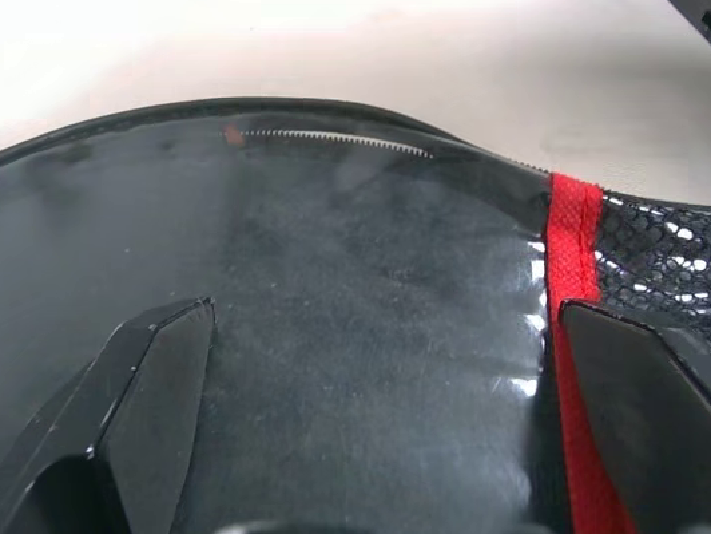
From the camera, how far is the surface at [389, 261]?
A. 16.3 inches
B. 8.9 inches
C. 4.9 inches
C.
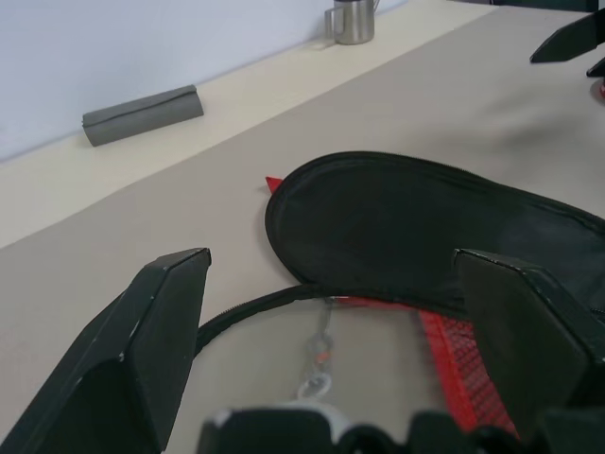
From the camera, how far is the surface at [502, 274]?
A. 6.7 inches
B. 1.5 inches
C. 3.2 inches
C.
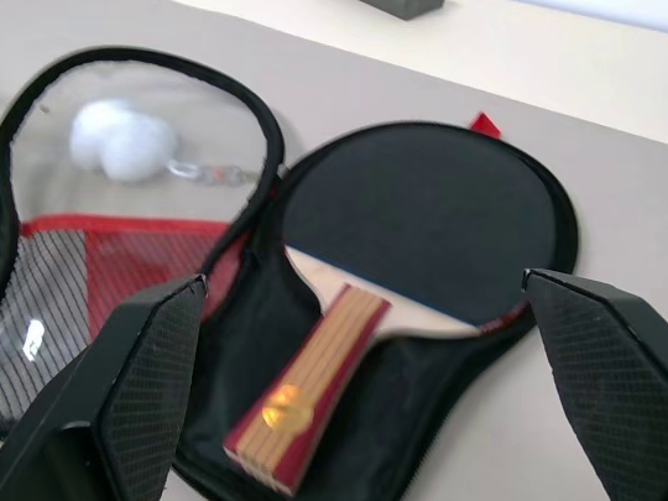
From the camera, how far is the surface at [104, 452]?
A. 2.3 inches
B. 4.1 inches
A.
